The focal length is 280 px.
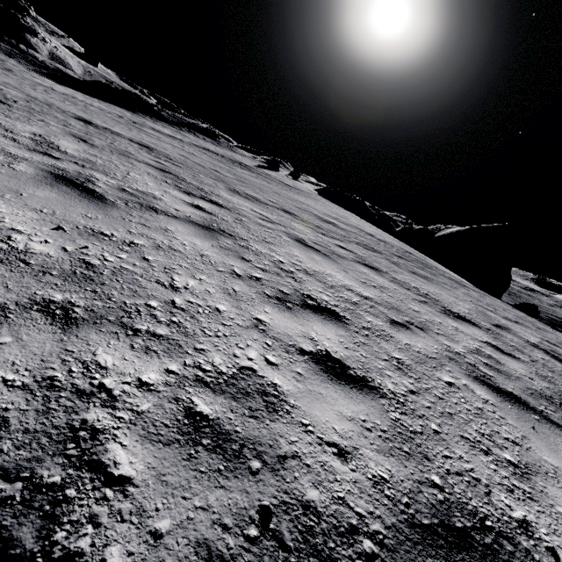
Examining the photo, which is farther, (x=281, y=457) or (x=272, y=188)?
(x=272, y=188)

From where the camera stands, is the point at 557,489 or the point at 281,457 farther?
the point at 557,489

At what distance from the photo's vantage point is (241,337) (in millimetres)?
2115

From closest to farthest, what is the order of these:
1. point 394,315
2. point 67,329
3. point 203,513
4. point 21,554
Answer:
point 21,554 → point 203,513 → point 67,329 → point 394,315

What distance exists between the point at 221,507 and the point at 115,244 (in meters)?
2.37

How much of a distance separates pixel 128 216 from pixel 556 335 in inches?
489

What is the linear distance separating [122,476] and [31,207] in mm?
2719

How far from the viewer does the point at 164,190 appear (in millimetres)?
5312

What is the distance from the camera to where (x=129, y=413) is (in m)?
1.26

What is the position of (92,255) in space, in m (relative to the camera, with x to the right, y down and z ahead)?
(-1.54, -0.20, 2.29)

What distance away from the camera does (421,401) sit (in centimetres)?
232

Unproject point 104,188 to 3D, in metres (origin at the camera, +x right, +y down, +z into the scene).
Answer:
(-2.51, -1.31, 3.98)

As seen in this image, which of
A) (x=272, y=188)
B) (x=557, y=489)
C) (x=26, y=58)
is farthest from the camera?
(x=26, y=58)

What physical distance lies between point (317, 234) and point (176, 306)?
20.6 feet

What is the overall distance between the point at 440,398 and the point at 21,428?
2.84 m

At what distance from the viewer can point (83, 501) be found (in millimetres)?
932

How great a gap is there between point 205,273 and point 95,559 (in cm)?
222

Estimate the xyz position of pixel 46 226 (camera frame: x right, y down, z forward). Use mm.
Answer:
(-2006, -463, 2408)

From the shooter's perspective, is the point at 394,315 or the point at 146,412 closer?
the point at 146,412

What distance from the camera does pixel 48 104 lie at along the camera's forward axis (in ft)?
32.7

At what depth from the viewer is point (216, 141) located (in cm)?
3697

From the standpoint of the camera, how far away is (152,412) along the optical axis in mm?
1305

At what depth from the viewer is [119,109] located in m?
26.9
